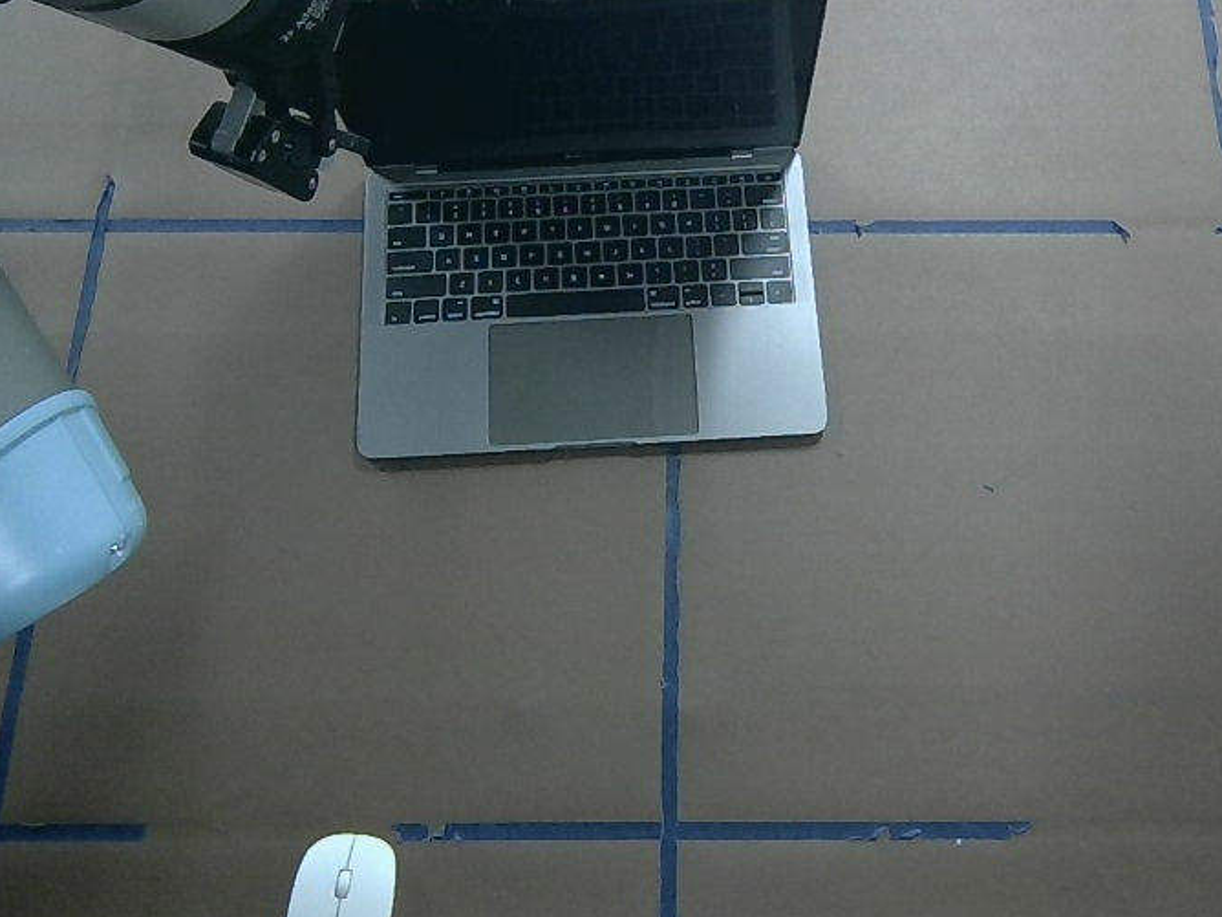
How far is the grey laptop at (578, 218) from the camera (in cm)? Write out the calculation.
Endpoints: (360, 225), (797, 212)
Physical span ~ 30.3 cm
Span in the image = sqrt((797 - 360)**2 + (225 - 212)**2) = 437 px
Focal length ~ 1280 px
Distance = focal length * physical span / span in the image = 1280 * 30.3 / 437 = 88.8 cm
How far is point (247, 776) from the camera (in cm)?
76.4
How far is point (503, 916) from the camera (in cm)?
73.9
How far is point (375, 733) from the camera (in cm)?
77.5
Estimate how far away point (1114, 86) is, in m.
0.94
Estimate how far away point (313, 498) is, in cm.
82.6
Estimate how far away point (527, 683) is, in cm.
78.8
